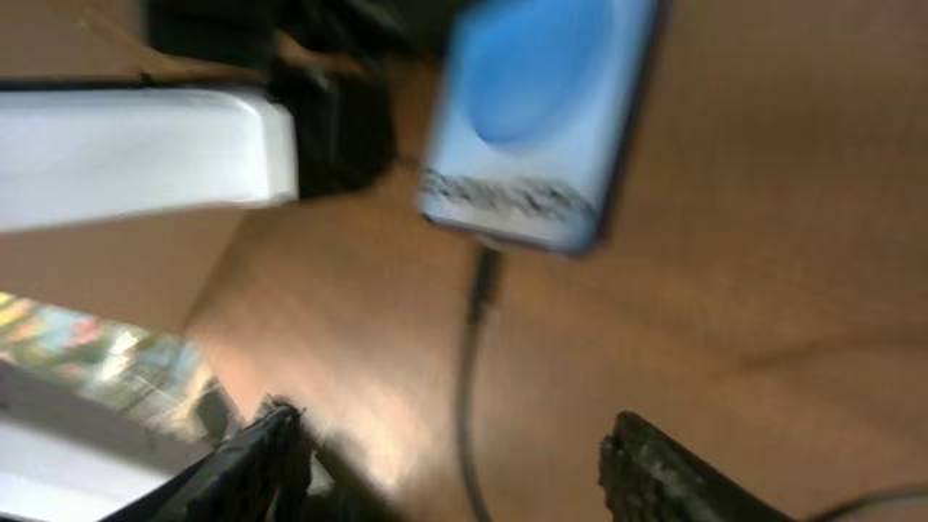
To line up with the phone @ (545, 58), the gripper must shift right.
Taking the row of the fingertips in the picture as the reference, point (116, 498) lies below it.
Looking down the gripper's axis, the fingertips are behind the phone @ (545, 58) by 76 mm.
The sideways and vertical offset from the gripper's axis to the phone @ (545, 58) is 25 mm to the right and 68 mm up.
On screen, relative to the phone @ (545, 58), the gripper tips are lower.
